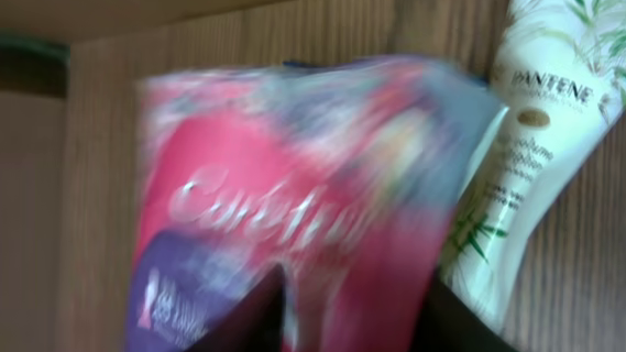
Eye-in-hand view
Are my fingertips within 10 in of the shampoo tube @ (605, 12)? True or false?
True
